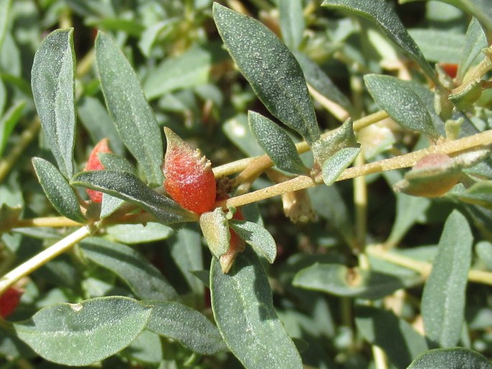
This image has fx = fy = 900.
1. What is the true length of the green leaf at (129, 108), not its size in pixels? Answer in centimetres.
1.2 cm
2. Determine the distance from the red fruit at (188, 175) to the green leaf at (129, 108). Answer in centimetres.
0.9 cm
